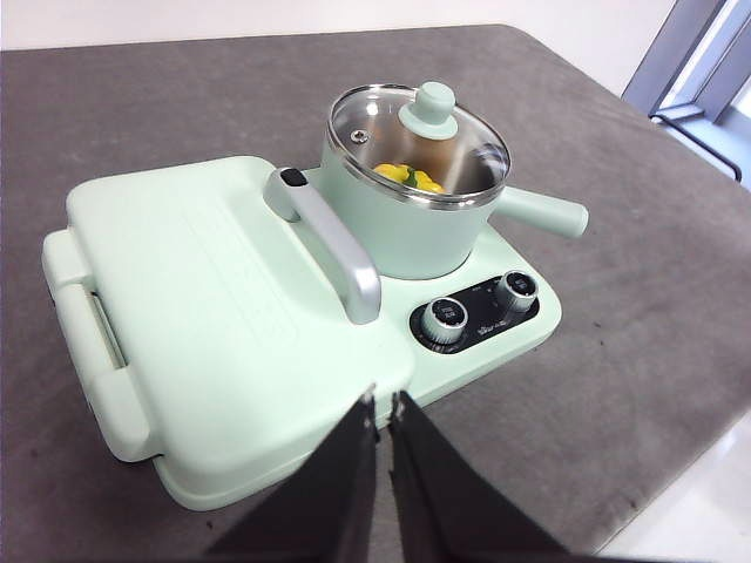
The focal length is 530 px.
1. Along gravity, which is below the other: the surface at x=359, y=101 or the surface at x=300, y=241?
The surface at x=300, y=241 is lower.
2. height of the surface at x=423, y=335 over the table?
Its height is 5.9 cm.
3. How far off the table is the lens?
It's 37.3 cm up.
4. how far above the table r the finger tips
I'd estimate 26.6 cm.
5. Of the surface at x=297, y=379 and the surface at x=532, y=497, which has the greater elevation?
The surface at x=297, y=379 is higher.
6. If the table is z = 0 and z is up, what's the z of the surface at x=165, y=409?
It's 8.6 cm up.
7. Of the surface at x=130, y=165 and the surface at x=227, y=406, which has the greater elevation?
It's the surface at x=227, y=406.
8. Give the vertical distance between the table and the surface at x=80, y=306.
Its height is 7.3 cm.
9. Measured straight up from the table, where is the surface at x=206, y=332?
It's 8.9 cm up.
